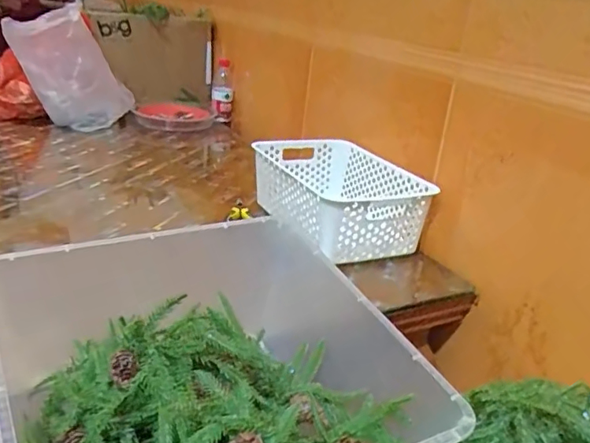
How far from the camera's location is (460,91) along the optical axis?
0.824 metres

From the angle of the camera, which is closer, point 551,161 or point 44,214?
point 551,161

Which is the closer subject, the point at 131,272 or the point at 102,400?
the point at 102,400

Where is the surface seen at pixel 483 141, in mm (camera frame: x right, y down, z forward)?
(277, -118, 804)

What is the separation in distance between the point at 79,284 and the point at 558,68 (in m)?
0.599

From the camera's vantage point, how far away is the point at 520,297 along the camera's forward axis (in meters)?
0.770

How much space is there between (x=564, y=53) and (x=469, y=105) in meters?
0.160

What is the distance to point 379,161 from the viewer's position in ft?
3.392

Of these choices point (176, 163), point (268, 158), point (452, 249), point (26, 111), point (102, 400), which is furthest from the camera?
point (26, 111)

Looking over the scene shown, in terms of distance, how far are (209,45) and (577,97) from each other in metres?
1.466

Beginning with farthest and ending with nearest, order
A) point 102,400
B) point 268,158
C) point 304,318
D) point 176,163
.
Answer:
point 176,163
point 268,158
point 304,318
point 102,400

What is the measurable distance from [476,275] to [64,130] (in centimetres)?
117.2

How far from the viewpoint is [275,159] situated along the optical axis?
104.9 cm

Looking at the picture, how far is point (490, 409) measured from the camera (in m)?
0.439

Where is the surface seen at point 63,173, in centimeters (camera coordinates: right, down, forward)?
(-51.1, -10.5, 120.7)

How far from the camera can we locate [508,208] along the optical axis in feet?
2.592

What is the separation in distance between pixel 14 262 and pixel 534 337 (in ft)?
2.103

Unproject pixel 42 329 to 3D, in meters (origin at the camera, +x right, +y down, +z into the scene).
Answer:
(-0.246, 0.105, 0.532)

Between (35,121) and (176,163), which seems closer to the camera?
(176,163)

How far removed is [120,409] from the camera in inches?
15.78

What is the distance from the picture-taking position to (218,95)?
178.0 cm

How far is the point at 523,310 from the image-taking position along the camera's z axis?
76.1 cm

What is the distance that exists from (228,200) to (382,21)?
57.0 centimetres
